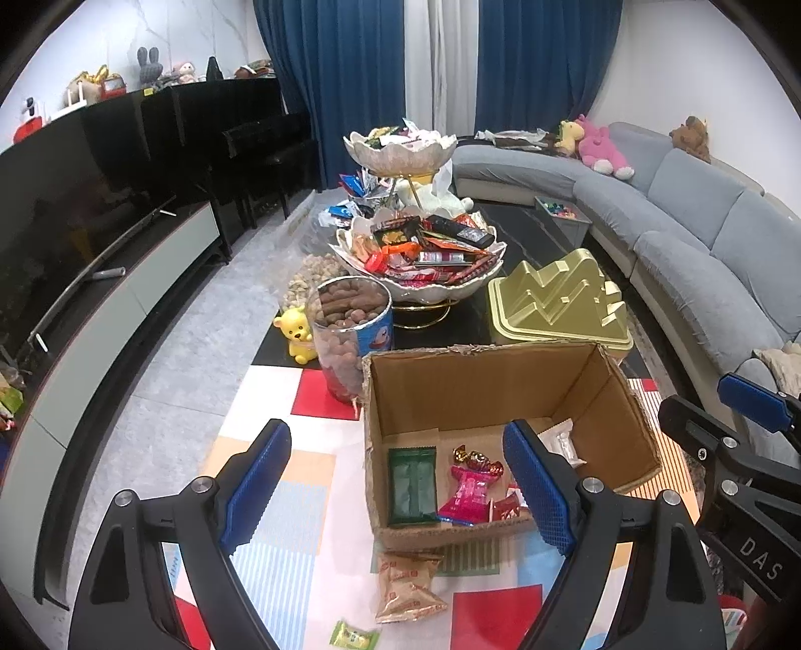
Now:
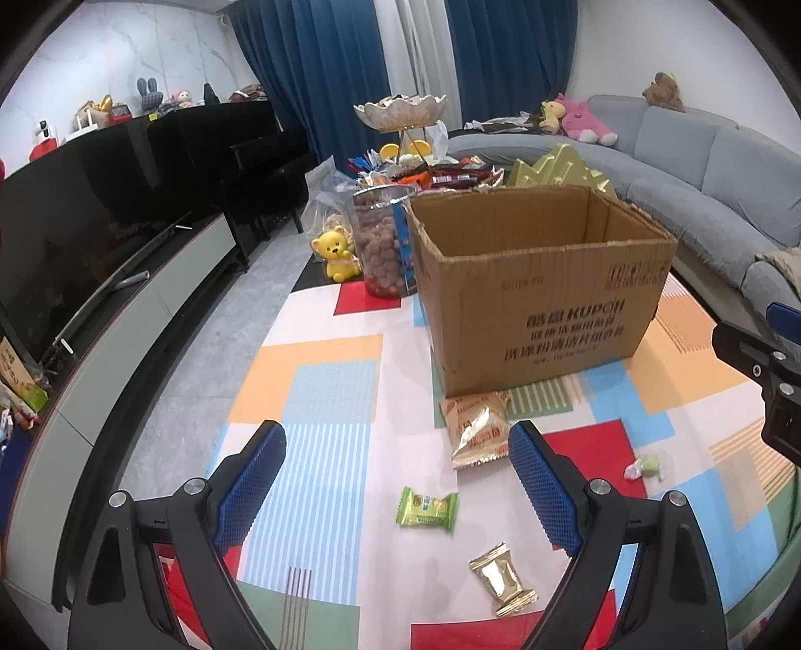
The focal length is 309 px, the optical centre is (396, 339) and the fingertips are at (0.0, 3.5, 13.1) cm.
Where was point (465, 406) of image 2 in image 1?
[395, 575]
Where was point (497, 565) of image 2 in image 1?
out of view
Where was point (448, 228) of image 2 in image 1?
[411, 388]
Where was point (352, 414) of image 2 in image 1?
[299, 543]
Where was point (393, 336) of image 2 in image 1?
[345, 460]
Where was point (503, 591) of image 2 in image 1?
out of view
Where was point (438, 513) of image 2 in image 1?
[361, 645]
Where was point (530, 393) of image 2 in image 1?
[464, 554]
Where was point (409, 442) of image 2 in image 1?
[347, 581]
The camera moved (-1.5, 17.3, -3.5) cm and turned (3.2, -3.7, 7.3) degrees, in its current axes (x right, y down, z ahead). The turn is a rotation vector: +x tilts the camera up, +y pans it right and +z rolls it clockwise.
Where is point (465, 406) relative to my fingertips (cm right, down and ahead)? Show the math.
In image 1: (395, 575)
Lens distortion: too large to triangulate
Estimated depth: about 24.5 cm
Right of the camera: about 5.6 cm
Down from the camera: about 5.5 cm
From the fingertips = (right, down, depth) - fingertips = (5.6, 5.5, 24.5) - (0.0, 3.5, 13.1) = (5.6, 2.0, 11.4) cm
Between the fingers? no
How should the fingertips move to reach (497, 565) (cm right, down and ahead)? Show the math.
In image 1: out of view, so can't triangulate
Estimated depth: about 16.2 cm
Right of the camera: about 7.0 cm
Down from the camera: about 15.5 cm
From the fingertips = (right, down, depth) - fingertips = (7.0, 15.5, 16.2) - (0.0, 3.5, 13.1) = (7.0, 12.0, 3.1) cm
Between the fingers? no
